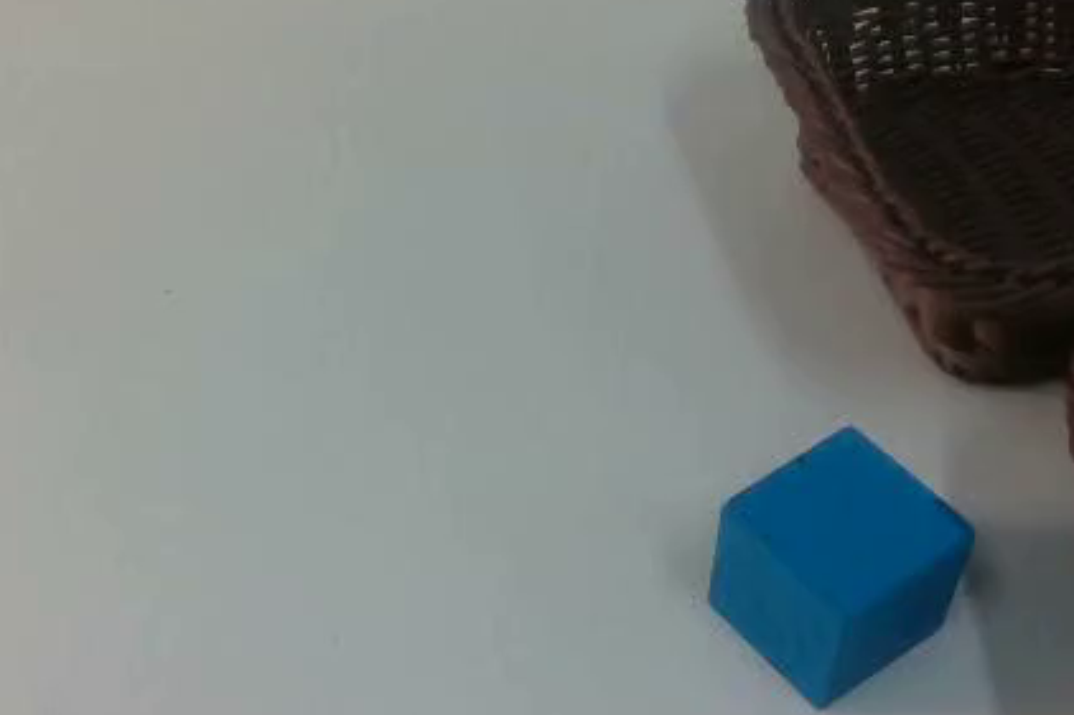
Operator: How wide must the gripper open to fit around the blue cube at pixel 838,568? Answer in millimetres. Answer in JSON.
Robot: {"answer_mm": 67}
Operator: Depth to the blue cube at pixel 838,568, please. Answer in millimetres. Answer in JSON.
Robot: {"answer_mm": 421}
